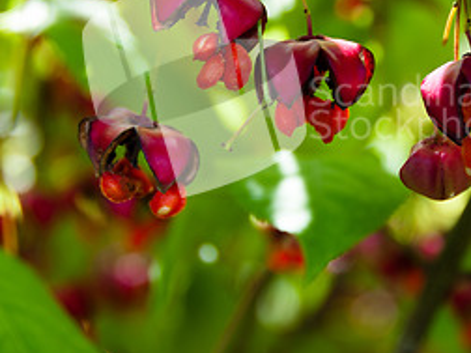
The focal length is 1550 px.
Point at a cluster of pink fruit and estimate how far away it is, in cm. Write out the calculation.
Position in the image: (234, 73)
Opposite edges: (92, 163), (357, 43)
Size in pixels = sqrt((357 - 92)^2 + (163 - 43)^2) = 291 px
Actual size ≈ 3.9 cm
Distance from the camera = focal length * actual size / size in pixels = 1550 * 3.9 / 291 = 20.8 cm
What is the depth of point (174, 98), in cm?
26.0
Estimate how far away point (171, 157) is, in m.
0.22
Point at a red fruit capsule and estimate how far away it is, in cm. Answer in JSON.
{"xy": [443, 167], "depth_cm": 21.0}
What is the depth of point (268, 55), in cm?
20.6
